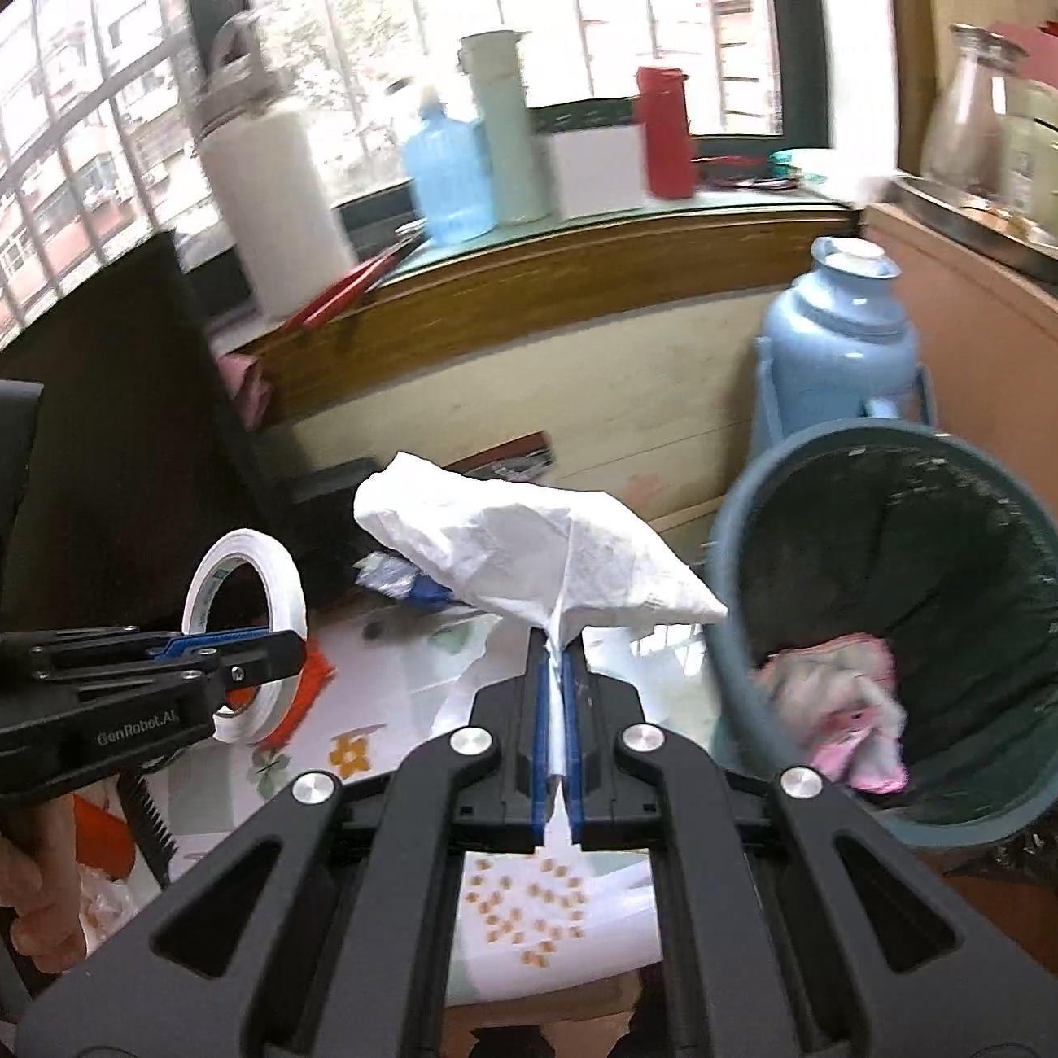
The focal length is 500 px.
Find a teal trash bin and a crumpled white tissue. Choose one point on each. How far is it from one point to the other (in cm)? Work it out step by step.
Teal trash bin: pixel (911, 636), depth ≈ 35.9 cm
Crumpled white tissue: pixel (536, 562), depth ≈ 11.3 cm
Difference across the image ≈ 33.7 cm
Depth difference = 35.9 − 11.3 = 24.6 cm
Straight-line distance = √(difference across the image² + depth difference²) = √(33.7² + 24.6²) = 41.7 cm
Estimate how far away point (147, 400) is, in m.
0.281
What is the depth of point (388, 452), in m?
0.505
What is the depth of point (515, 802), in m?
0.069
